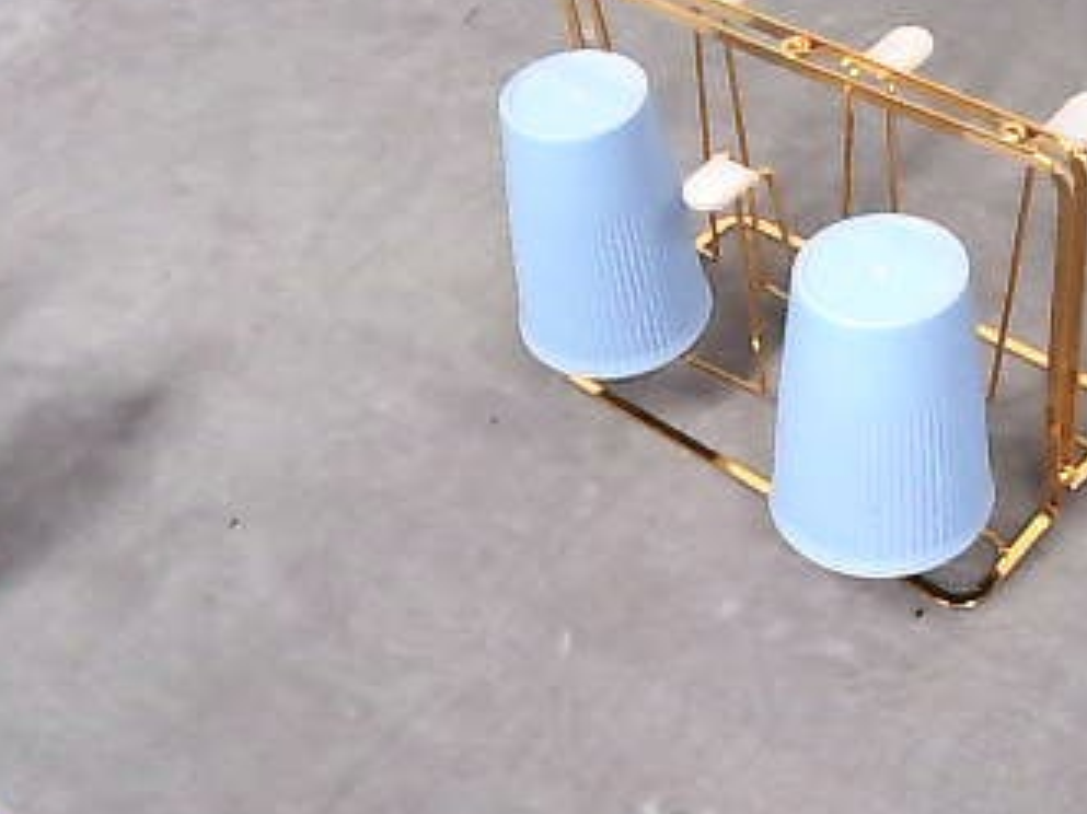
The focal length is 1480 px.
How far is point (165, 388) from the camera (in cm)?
69.4
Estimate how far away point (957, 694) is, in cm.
54.1
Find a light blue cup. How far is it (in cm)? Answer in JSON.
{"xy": [602, 237], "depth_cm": 52.7}
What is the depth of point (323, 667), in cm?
58.9
